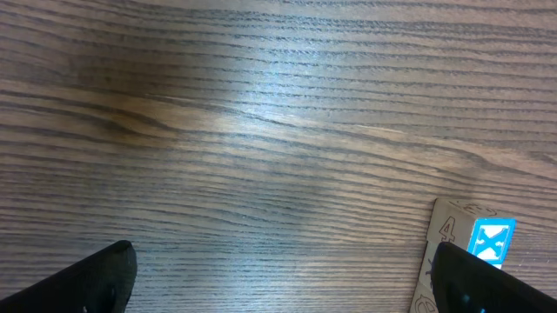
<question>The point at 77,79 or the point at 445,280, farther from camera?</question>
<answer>The point at 77,79</answer>
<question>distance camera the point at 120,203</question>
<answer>0.139 meters</answer>
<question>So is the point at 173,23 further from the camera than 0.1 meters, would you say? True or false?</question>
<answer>True</answer>
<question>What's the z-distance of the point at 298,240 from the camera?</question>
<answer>0.167 meters</answer>
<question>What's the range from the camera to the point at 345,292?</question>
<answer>0.185 meters</answer>
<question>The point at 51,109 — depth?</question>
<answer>0.124 meters</answer>
